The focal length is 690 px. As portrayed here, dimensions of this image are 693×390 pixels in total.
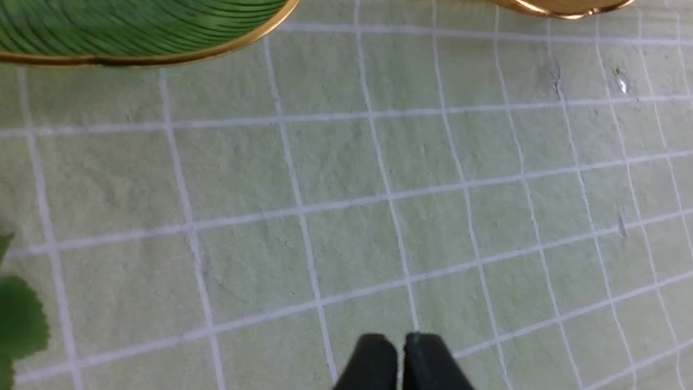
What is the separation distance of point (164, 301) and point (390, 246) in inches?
4.20

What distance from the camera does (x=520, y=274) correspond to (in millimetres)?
357

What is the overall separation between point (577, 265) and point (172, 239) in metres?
0.23

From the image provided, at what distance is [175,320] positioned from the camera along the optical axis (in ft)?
0.84

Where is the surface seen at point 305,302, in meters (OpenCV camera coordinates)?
(-0.017, 0.045, 0.286)

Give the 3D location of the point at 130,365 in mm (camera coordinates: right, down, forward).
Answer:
(-75, 60, 245)

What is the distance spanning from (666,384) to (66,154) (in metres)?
0.35

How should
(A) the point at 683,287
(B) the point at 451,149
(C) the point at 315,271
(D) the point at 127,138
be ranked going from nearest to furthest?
(D) the point at 127,138, (C) the point at 315,271, (B) the point at 451,149, (A) the point at 683,287

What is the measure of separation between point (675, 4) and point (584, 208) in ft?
0.68

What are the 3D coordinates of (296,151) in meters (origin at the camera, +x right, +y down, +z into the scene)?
(-0.021, -0.019, 0.298)

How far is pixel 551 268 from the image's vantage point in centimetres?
37.2

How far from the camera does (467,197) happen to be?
34.8 centimetres

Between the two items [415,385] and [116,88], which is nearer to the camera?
[415,385]

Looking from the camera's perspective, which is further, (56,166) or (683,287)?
(683,287)

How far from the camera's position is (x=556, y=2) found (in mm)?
374

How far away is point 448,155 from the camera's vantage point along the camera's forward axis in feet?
1.14

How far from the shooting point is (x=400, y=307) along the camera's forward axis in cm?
31.1

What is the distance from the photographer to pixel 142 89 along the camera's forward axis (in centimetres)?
26.7

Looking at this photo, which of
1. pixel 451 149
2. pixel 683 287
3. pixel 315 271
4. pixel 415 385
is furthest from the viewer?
pixel 683 287

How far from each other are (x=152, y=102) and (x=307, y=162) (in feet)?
0.22

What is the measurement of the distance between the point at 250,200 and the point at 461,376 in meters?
0.20

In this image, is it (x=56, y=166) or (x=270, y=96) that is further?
(x=270, y=96)

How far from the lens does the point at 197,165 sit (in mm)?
273
